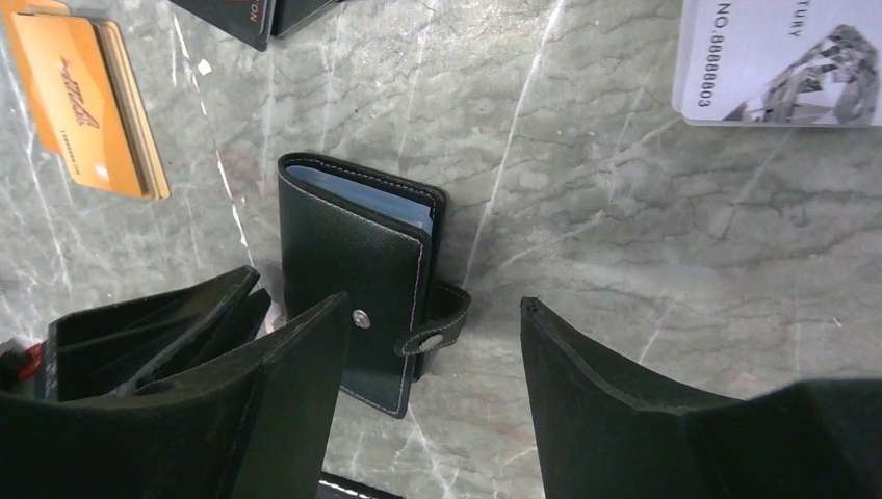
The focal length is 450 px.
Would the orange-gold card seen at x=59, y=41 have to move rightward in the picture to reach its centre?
yes
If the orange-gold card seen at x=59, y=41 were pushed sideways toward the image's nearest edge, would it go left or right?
left
